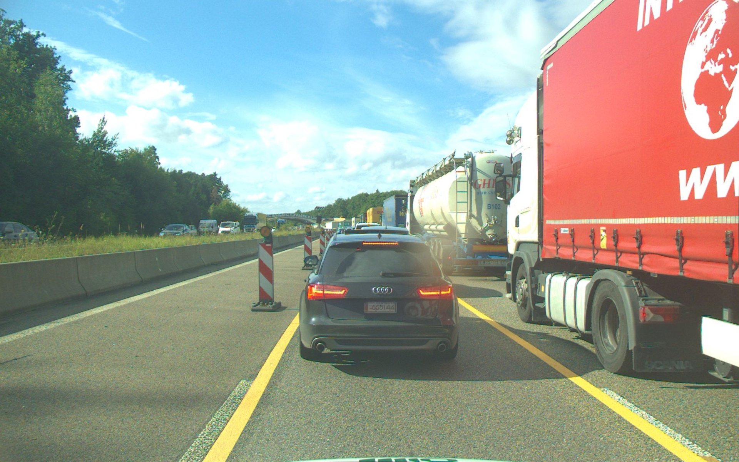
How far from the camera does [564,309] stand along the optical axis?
8443 mm

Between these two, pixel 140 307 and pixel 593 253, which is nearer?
pixel 593 253

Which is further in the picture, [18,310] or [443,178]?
[443,178]

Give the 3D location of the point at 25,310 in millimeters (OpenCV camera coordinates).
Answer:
(-6170, 1396, 10939)

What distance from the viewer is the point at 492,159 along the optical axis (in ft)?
61.9

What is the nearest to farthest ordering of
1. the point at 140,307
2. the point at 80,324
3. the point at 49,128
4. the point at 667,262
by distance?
the point at 667,262, the point at 80,324, the point at 140,307, the point at 49,128

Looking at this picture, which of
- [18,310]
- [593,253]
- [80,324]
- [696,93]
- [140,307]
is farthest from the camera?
[140,307]

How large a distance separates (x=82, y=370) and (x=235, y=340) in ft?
7.26

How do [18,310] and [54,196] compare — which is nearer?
[18,310]

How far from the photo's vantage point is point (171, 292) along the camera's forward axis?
1448cm

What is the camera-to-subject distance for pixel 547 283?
9549mm

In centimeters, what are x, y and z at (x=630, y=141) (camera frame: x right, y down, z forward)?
(260, -83, 633)

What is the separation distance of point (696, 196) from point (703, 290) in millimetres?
1667

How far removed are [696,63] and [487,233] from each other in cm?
1364

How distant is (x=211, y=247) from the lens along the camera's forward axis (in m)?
25.9

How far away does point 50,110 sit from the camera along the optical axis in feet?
187

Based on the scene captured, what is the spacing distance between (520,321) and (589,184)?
11.9 ft

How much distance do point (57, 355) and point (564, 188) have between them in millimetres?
6648

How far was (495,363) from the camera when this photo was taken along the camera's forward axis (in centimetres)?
707

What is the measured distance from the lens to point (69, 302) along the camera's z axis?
41.3 feet

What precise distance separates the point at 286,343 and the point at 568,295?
3818 millimetres

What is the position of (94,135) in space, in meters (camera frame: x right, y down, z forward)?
(-34.04, -10.62, 75.40)

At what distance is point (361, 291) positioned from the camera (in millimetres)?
6441
